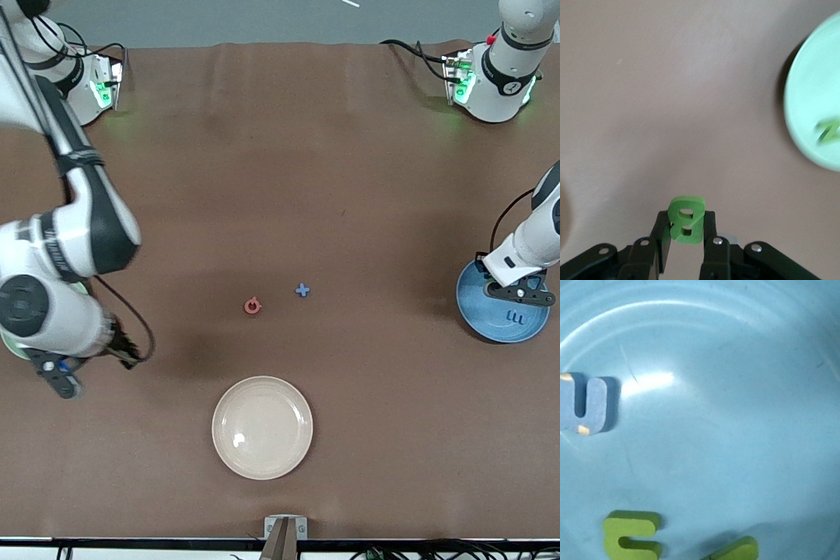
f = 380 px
Depth reading at the surface at <797, 414>? -> Approximately 15 centimeters.
Depth reading at the surface at <779, 464>? -> Approximately 16 centimeters.
Depth reading at the surface at <676, 545>? -> Approximately 17 centimeters.
Depth reading at the surface at <690, 495>? -> Approximately 17 centimeters.
Depth reading at the surface at <673, 527>? -> Approximately 17 centimeters.
